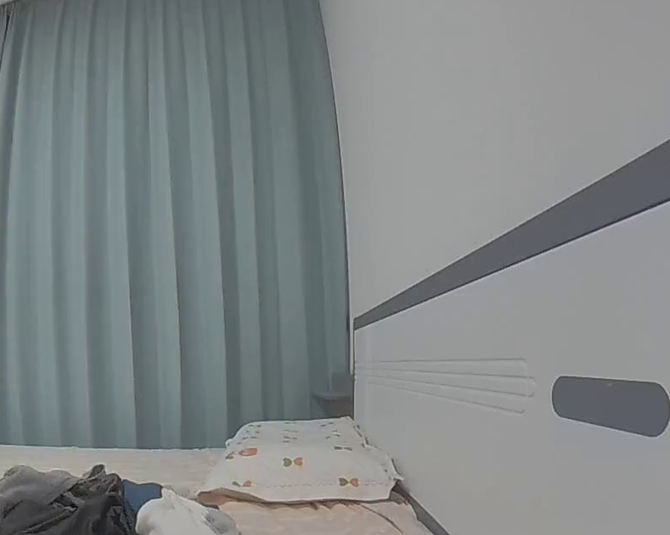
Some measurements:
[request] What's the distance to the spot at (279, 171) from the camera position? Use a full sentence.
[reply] The camera sees the spot at (279, 171) at a depth of 199.1cm.
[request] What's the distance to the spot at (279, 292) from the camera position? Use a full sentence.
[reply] The camera sees the spot at (279, 292) at a depth of 190.3cm.
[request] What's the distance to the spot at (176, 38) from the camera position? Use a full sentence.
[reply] The camera sees the spot at (176, 38) at a depth of 206.7cm.
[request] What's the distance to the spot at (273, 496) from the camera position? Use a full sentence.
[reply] The camera sees the spot at (273, 496) at a depth of 81.3cm.
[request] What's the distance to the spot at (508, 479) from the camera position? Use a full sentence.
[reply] The camera sees the spot at (508, 479) at a depth of 49.6cm.
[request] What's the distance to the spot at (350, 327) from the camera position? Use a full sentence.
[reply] The camera sees the spot at (350, 327) at a depth of 188.8cm.
